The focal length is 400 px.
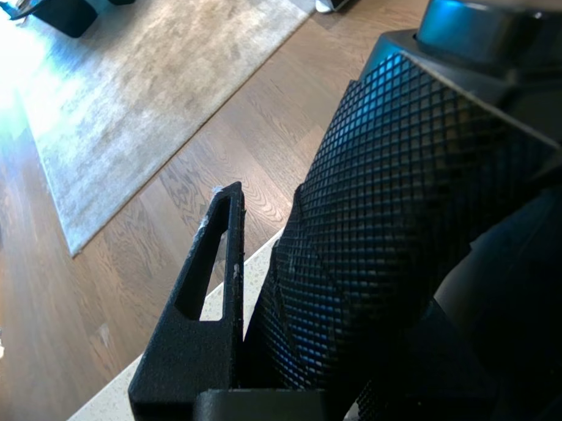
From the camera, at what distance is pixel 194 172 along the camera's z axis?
1666 mm

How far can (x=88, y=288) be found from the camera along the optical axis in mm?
1716

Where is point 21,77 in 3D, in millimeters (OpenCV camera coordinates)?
(-1869, -957, 2686)

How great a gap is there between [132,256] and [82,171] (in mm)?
676

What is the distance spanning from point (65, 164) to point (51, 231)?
1.282 feet

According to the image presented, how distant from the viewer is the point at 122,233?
1736mm

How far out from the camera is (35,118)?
241.9 cm

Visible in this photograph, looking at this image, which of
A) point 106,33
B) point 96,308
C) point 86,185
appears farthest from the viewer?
point 106,33

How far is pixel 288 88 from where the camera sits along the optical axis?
1582mm

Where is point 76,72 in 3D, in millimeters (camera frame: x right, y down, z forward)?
(-1282, -867, 2370)

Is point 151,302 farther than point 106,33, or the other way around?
point 106,33

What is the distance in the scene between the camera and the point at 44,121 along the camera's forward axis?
7.725ft

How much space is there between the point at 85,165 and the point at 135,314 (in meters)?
0.922

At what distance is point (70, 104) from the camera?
2281 mm

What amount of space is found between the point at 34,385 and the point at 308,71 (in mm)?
1818

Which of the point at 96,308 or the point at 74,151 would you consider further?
the point at 74,151

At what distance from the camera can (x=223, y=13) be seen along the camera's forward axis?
75.12 inches

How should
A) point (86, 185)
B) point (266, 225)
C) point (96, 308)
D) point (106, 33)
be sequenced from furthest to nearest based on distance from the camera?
point (106, 33) → point (86, 185) → point (96, 308) → point (266, 225)

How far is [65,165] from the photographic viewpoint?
6.863 feet

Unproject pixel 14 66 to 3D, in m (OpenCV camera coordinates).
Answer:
(-2.001, -1.079, 2.793)

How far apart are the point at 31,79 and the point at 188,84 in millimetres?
1525

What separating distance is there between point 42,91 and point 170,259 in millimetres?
1757

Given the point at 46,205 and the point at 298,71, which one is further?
the point at 46,205
